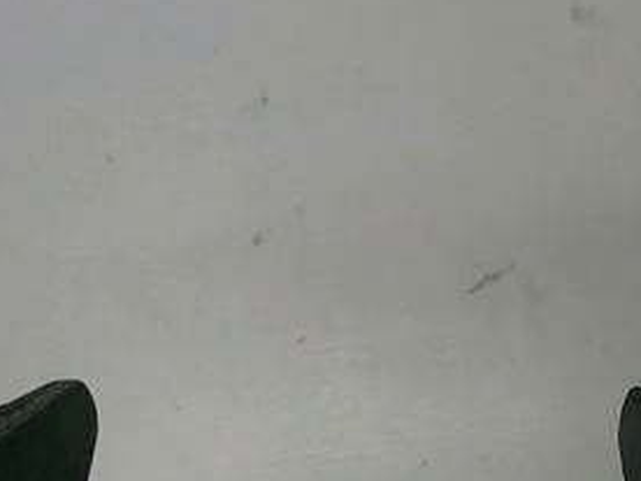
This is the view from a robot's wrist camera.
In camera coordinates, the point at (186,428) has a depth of 48.8 centimeters.
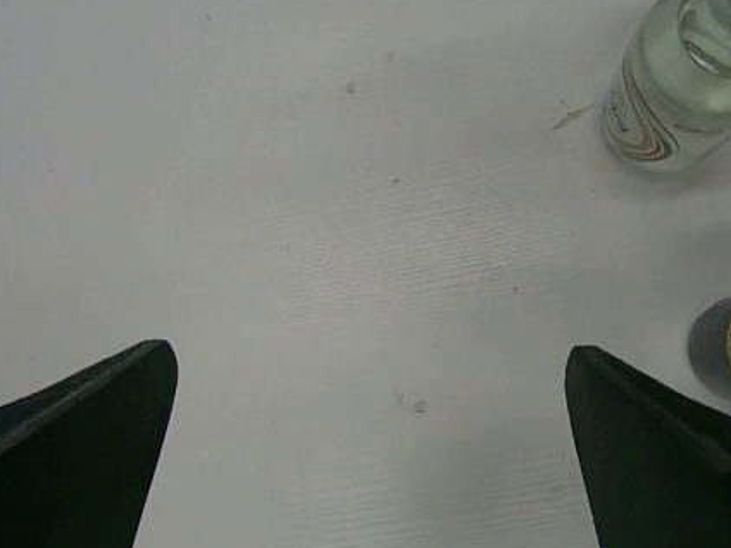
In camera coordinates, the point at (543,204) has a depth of 38.1 centimeters.
